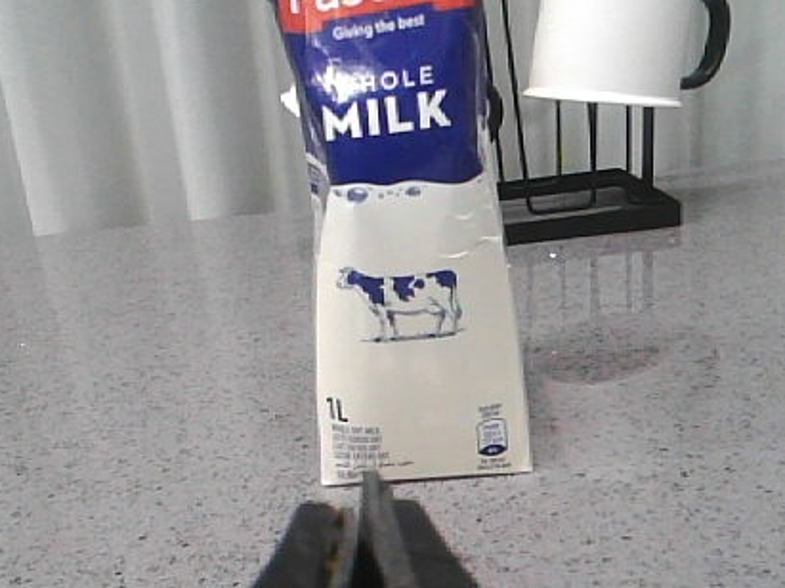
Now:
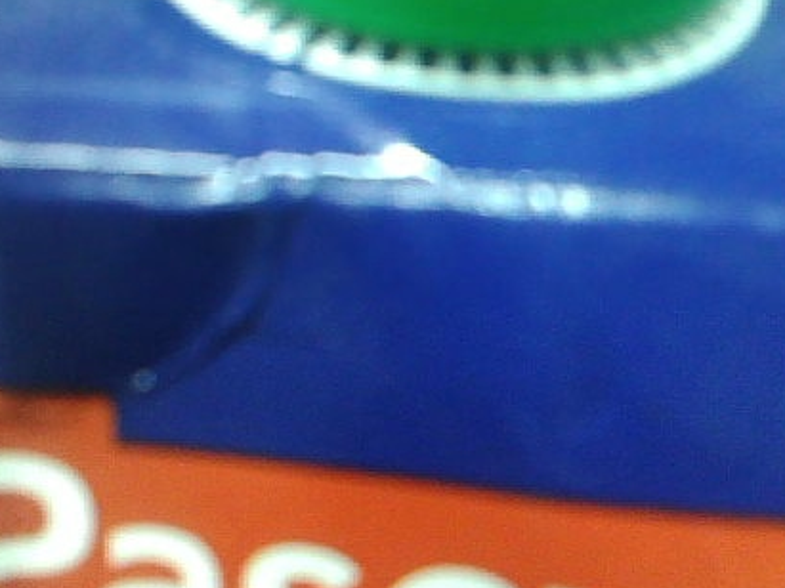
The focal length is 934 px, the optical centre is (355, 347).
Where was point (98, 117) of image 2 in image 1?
out of view
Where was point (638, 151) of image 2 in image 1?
out of view
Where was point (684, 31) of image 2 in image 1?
out of view
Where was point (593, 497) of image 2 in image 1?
out of view
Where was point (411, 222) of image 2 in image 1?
out of view
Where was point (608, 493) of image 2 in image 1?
out of view
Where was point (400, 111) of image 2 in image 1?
out of view
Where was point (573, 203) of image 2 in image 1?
out of view
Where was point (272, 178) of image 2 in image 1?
out of view
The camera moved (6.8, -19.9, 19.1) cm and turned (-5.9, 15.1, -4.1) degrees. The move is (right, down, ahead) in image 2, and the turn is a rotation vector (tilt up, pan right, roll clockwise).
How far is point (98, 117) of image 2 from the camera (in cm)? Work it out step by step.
In image 1: out of view, so can't triangulate
Estimated depth ≈ 4.9 cm
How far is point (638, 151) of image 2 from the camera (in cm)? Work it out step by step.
In image 1: out of view, so can't triangulate
Estimated depth ≈ 4.8 cm
